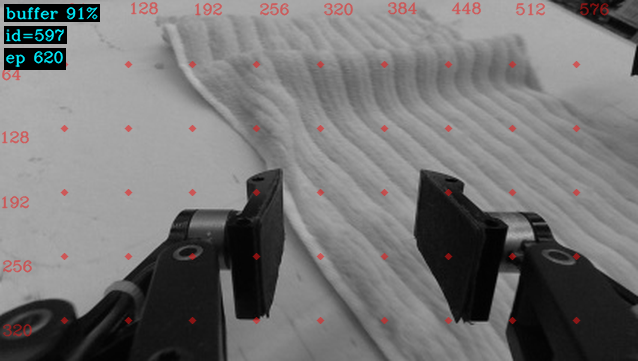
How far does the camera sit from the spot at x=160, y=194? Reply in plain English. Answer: About 0.145 metres.
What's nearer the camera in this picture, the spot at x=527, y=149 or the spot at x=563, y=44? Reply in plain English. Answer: the spot at x=527, y=149
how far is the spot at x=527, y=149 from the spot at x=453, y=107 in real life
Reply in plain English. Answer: I'd say 0.057 metres.
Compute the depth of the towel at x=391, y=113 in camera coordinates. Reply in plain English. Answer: It's roughly 0.217 metres from the lens.
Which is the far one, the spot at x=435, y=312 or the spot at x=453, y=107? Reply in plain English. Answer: It's the spot at x=453, y=107.
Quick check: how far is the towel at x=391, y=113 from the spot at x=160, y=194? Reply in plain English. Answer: Roughly 0.148 metres.
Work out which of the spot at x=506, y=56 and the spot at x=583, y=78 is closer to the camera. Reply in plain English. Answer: The spot at x=506, y=56, by the look of it.
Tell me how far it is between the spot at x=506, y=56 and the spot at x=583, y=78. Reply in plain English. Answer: That's roughly 0.118 metres.
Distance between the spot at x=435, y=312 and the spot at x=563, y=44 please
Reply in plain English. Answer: About 0.385 metres.
